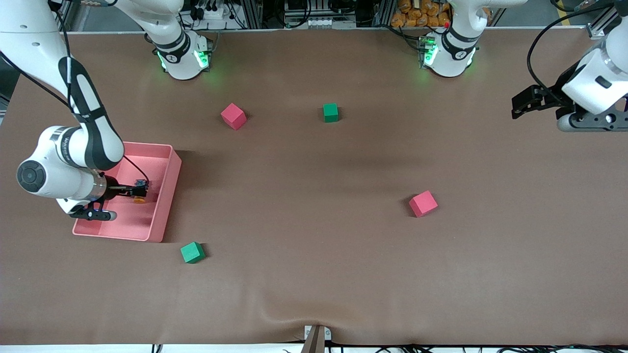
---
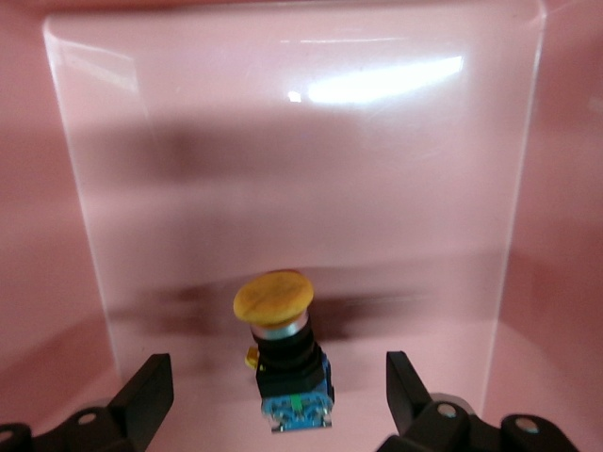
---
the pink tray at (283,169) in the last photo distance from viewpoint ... 18.4 cm
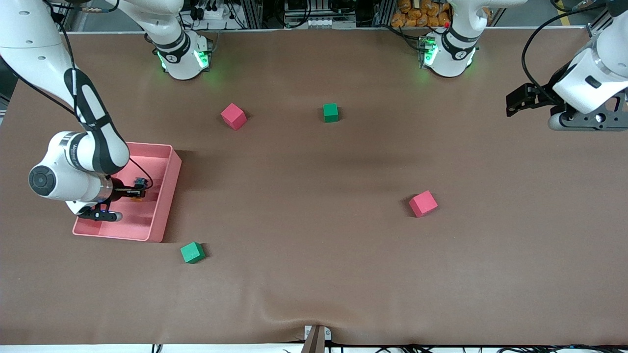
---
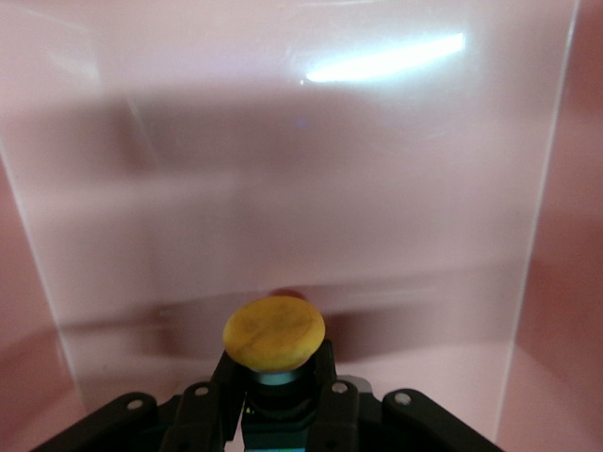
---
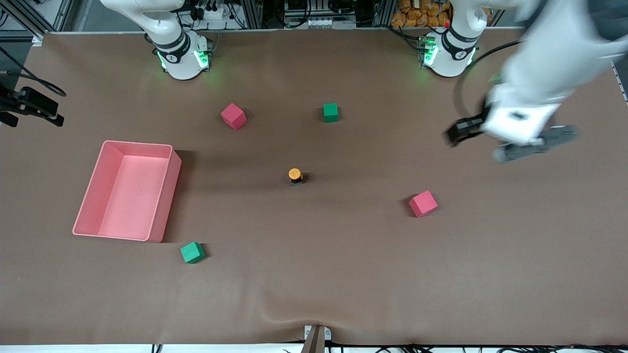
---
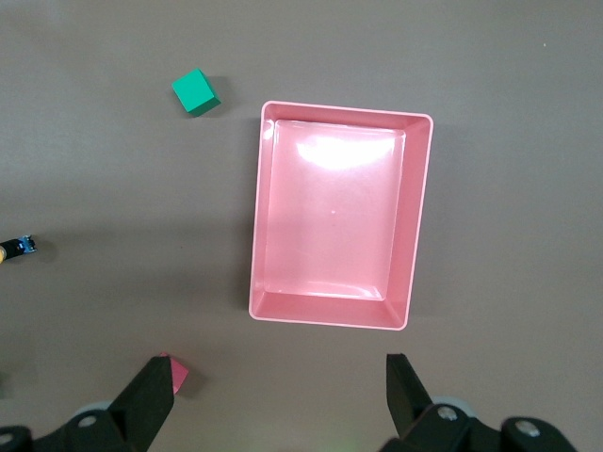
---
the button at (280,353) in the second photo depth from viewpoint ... 18.0 cm
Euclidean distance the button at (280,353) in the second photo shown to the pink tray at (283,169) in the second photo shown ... 9.1 cm
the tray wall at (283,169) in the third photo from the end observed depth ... 15.2 cm
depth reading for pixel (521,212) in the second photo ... 17.3 cm
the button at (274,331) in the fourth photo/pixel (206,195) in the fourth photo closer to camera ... The button at (274,331) in the fourth photo
